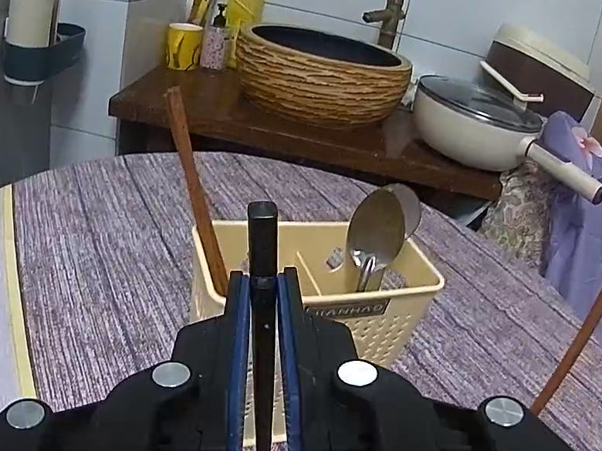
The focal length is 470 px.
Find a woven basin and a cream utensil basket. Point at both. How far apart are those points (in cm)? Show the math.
Woven basin: pixel (323, 72), depth ≈ 84.5 cm
Cream utensil basket: pixel (404, 300), depth ≈ 25.5 cm
Gap in the image plane ≈ 24.3 cm
Depth gap = 84.5 - 25.5 = 59.0 cm
Straight-line distance = √(gap in the image plane² + depth gap²) = √(24.3² + 59.0²) = 63.8 cm
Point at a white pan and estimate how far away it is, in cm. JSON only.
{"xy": [478, 122], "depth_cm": 80.9}
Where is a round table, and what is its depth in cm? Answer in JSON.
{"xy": [107, 261], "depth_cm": 44.7}
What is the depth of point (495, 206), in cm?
86.7
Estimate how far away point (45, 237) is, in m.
0.450
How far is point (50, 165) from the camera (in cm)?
103.2
